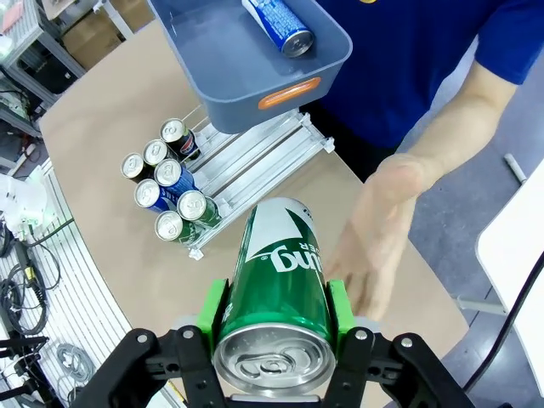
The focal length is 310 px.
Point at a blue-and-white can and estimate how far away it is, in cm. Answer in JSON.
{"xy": [174, 178], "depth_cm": 51.8}
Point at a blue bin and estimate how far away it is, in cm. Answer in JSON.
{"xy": [246, 82], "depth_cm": 38.8}
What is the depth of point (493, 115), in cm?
34.3
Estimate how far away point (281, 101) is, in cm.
34.7
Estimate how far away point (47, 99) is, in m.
1.496
